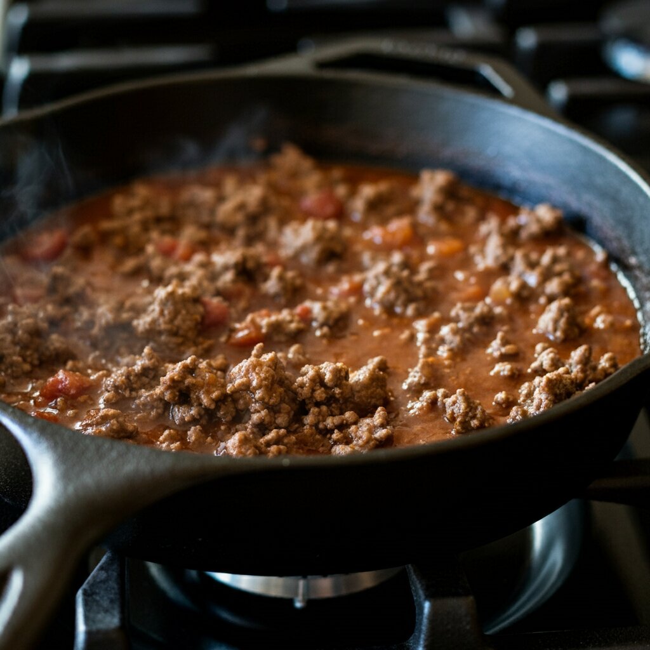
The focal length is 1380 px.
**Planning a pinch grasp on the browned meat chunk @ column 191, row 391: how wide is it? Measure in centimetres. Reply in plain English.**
The physical width of the browned meat chunk @ column 191, row 391 comes out to 3 centimeters.

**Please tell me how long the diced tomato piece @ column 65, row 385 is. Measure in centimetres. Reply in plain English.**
The real-world length of the diced tomato piece @ column 65, row 385 comes to approximately 2 centimeters.

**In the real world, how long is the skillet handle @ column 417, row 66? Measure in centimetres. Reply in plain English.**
Physically, the skillet handle @ column 417, row 66 is about 14 centimeters in length.

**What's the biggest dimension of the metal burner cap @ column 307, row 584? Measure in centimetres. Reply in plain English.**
The longest measurement of the metal burner cap @ column 307, row 584 is around 6 centimeters.

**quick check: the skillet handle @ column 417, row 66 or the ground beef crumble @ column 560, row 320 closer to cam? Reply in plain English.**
Of the ground beef crumble @ column 560, row 320 and the skillet handle @ column 417, row 66, the one nearer the lens is the ground beef crumble.

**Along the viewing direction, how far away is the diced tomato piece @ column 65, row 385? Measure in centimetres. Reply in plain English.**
The diced tomato piece @ column 65, row 385 has a depth from the camera of 48 centimeters.

